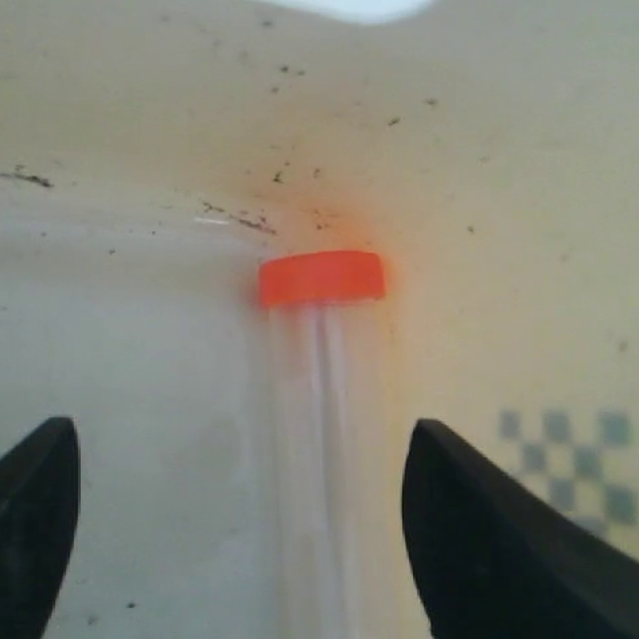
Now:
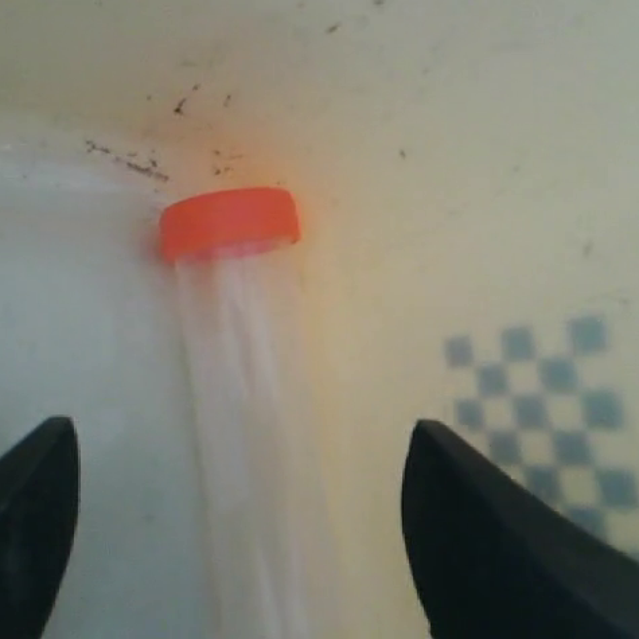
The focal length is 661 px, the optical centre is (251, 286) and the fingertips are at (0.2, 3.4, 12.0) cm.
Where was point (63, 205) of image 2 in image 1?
[186, 257]
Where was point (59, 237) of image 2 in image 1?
[179, 284]
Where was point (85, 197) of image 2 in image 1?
[205, 251]
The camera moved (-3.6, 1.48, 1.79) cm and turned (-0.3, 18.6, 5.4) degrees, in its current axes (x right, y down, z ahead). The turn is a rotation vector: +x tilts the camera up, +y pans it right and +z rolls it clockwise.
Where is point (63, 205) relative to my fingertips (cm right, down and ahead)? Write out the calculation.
In image 1: (186, 257)
Lens distortion: small
With the camera's turn undone = (186, 257) rotated by (0.3, -18.6, -5.4) degrees = (-49, 268)
Disparity in x = -49 - 63 = -112 px
Pixels from centre = -49 - 251 = -300 px
Depth = (focal length * move right - pixels from centre * move ahead) / disparity = (661 * (-3.6) - (-300) * 1.79) / (-112) = (-2379.6 - (-537)) / (-112) = -1842.6 / (-112) = 16.5 cm
Right of the camera = (x - centre x) * depth / focal length = (63 - 251) * 16.5 / 661 = -4.7 cm
Down from the camera = (y - centre y) * depth / focal length = (205 - 286) * 16.5 / 661 = -2.0 cm
From the fingertips = (right, down, depth) - fingertips = (-4.7, -2.0, 16.5) - (0.2, 3.4, 12.0) = (-4.9, -5.4, 4.5) cm
Would the fingertips close on that exact spot? no
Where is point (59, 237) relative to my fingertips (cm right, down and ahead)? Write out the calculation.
In image 1: (179, 284)
Lens distortion: small
With the camera's turn undone = (179, 284) rotated by (0.3, -18.6, -5.4) degrees = (-54, 298)
Disparity in x = -54 - 59 = -113 px
Pixels from centre = -54 - 251 = -305 px
Depth = (focal length * move right - pixels from centre * move ahead) / disparity = (661 * (-3.6) - (-305) * 1.79) / (-113) = (-2379.6 - (-545.95)) / (-113) = -1833.65 / (-113) = 16.2 cm
Right of the camera = (x - centre x) * depth / focal length = (59 - 251) * 16.2 / 661 = -4.7 cm
Down from the camera = (y - centre y) * depth / focal length = (237 - 286) * 16.2 / 661 = -1.2 cm
From the fingertips = (right, down, depth) - fingertips = (-4.7, -1.2, 16.2) - (0.2, 3.4, 12.0) = (-4.9, -4.6, 4.2) cm
Would the fingertips close on that exact spot? no
